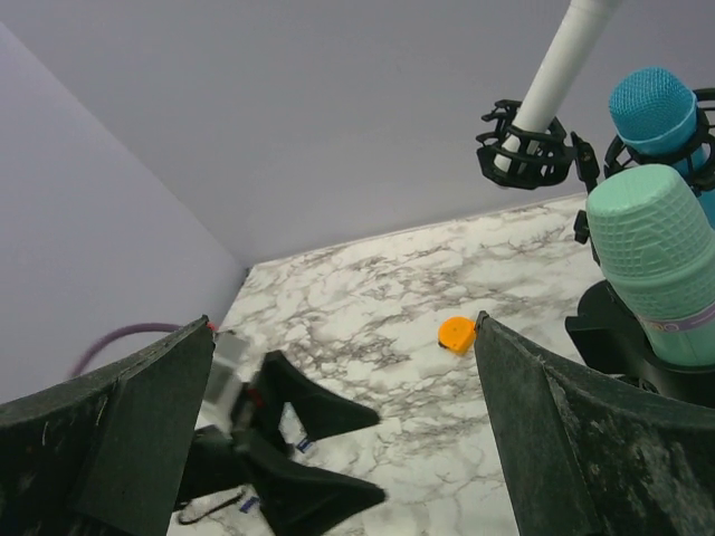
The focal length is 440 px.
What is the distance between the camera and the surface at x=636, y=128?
The surface at x=636, y=128 sits about 30.4 cm away.
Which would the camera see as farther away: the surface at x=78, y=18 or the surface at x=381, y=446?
The surface at x=78, y=18 sits farther back.
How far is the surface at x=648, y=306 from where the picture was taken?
It's about 19.7 cm away.
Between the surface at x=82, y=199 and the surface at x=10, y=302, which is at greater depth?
That's the surface at x=82, y=199.
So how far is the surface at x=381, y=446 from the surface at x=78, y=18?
Approximately 92.0 cm.
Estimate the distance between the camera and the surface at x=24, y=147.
82.3 cm from the camera.
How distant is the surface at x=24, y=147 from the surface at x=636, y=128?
It's about 99.0 cm.
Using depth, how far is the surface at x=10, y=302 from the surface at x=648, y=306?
About 93.5 cm apart.
